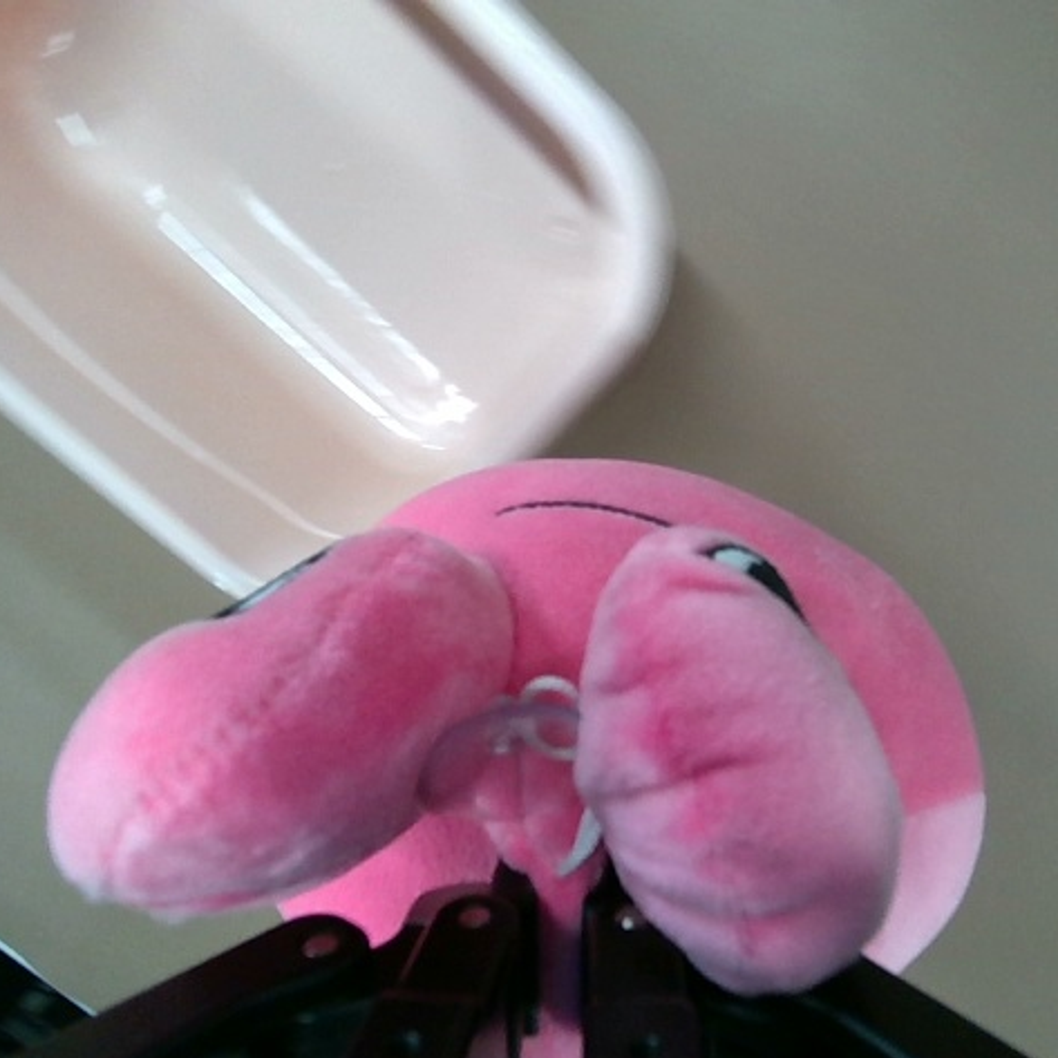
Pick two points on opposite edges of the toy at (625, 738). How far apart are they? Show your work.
Physical span ~ 13.3 cm
Edges: (95, 896), (938, 645)
Span in pixels = sqrt((938 - 95)**2 + (896 - 645)**2) = 880 px
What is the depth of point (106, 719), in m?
0.10
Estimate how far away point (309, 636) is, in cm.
11.1
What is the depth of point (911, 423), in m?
0.43
